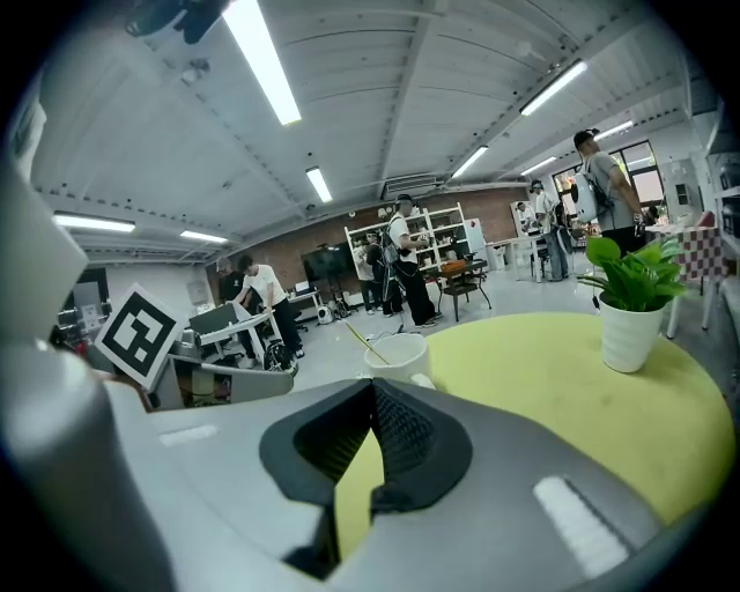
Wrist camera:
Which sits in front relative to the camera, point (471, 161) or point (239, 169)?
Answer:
point (239, 169)
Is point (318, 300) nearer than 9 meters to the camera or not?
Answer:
yes
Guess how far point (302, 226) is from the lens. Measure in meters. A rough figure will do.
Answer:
around 4.3 meters
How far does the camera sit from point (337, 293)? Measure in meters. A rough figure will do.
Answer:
around 4.5 meters
